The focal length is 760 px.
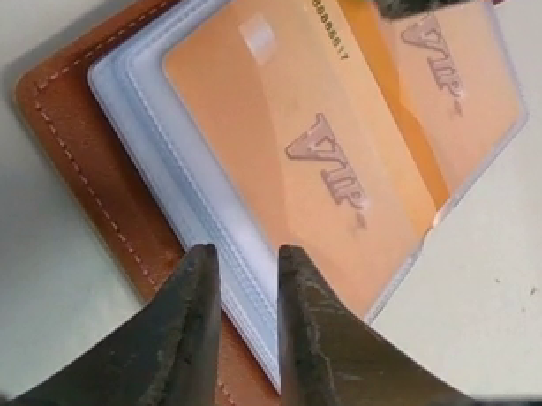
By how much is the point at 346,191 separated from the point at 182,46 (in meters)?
0.059

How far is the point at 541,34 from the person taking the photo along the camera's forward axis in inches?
11.22

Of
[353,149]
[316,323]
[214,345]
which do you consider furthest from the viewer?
[353,149]

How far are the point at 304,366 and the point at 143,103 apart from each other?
79 millimetres

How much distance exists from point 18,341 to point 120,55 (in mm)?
59

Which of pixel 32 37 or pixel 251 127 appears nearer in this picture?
pixel 32 37

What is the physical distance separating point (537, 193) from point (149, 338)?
21.7cm

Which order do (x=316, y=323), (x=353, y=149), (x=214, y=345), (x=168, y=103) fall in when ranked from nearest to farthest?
(x=316, y=323) → (x=214, y=345) → (x=168, y=103) → (x=353, y=149)

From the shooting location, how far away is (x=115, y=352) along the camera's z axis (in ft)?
0.305

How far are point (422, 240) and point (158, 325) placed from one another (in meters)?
0.125

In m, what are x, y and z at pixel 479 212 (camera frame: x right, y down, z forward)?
(0.069, 0.003, 0.255)

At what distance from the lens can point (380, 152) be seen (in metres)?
0.199

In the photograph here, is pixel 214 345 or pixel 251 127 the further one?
pixel 251 127

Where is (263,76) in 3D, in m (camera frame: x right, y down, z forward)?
(-0.002, -0.029, 0.172)

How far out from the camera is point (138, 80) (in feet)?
0.492

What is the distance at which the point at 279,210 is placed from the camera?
0.176m

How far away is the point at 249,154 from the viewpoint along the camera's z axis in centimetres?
16.9

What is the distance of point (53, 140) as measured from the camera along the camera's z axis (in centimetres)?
14.7

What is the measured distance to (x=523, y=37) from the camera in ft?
0.903

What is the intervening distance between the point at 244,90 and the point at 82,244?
49 mm

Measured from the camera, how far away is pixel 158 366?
87 mm

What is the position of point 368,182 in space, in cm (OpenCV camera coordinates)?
(2.5, -0.5, 19.6)

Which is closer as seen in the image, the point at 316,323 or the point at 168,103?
the point at 316,323
